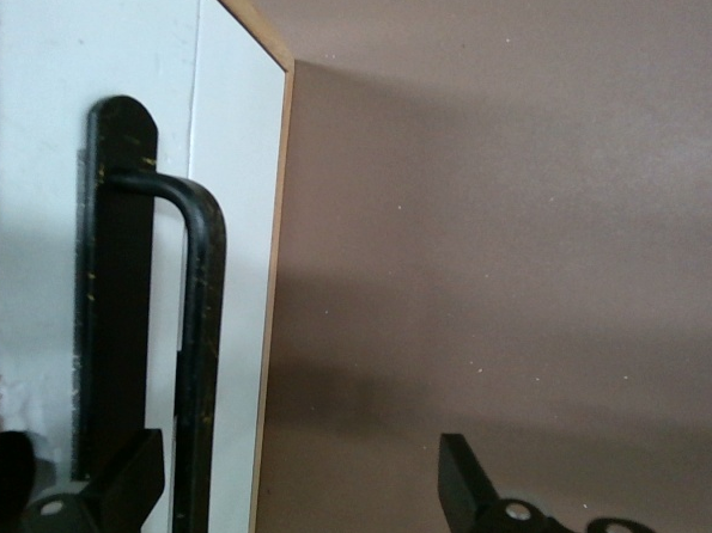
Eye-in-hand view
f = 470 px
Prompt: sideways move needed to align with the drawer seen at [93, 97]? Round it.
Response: It comes to 0.05 meters left.

